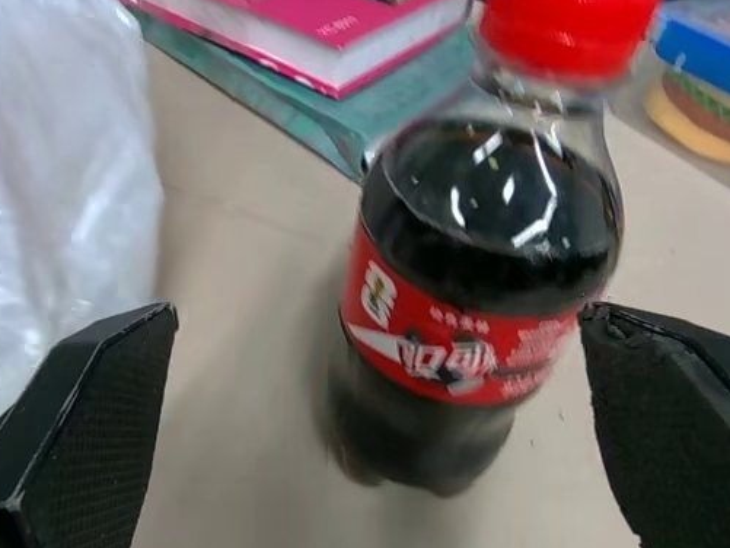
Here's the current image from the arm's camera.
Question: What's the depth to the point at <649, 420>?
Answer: 0.081 m

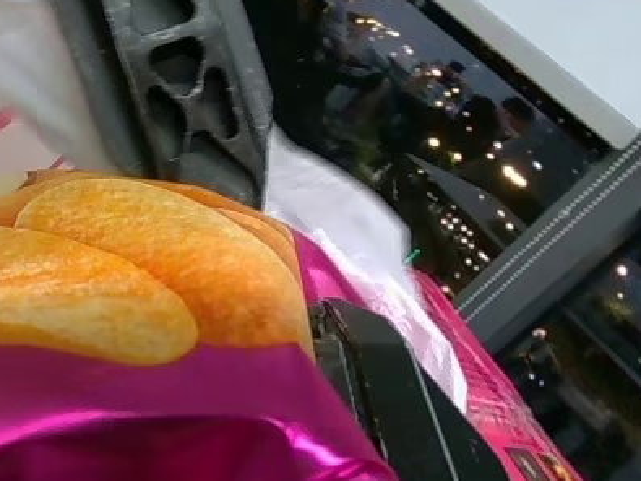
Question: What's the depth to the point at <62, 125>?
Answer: 0.104 m

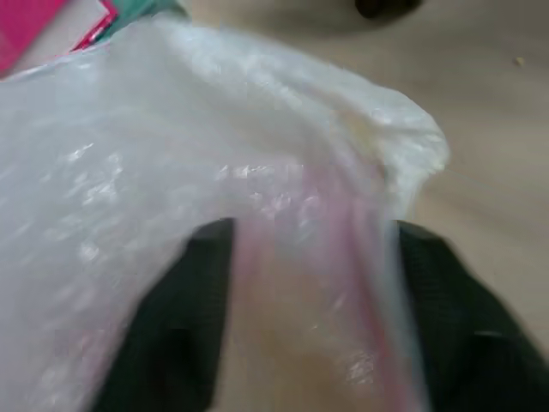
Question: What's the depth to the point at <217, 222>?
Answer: 0.090 m

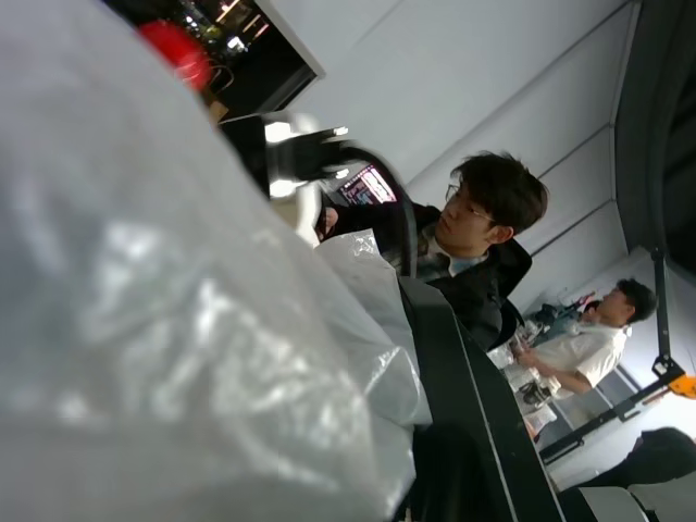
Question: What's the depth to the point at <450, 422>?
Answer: 0.063 m

